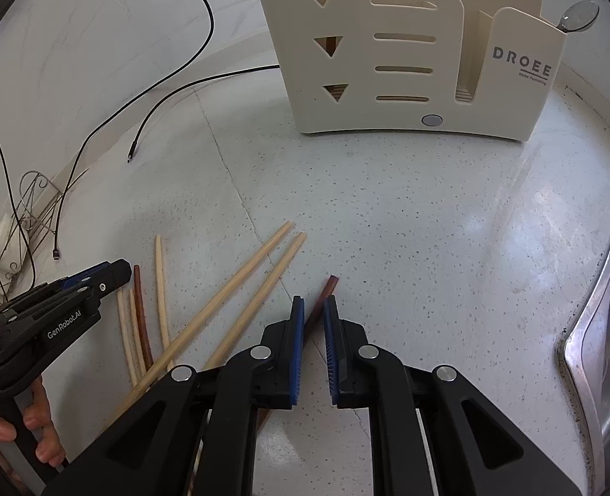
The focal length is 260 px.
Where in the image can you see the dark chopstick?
(322,297)

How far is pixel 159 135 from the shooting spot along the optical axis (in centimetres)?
25.5

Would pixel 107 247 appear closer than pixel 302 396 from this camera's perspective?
No

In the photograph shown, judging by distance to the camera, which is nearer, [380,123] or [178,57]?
[380,123]

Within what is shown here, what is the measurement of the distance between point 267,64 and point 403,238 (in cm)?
29.8

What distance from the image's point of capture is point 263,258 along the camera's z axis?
0.153 meters

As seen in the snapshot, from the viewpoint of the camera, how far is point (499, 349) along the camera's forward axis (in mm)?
101

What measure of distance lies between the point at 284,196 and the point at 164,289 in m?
0.107

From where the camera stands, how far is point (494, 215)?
0.133 m

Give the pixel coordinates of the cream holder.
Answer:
[417, 63]

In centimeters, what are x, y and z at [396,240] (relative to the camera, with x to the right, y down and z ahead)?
(5.3, -0.4, 14.1)

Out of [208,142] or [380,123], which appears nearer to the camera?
[380,123]

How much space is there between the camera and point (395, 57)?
0.117 metres

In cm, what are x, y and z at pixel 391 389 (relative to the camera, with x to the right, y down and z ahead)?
(2.4, 4.0, 6.1)

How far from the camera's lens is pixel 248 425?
51 mm

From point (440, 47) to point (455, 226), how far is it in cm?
11.4

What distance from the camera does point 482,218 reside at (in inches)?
5.28

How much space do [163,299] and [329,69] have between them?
0.187 m

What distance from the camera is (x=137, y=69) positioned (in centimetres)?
23.5
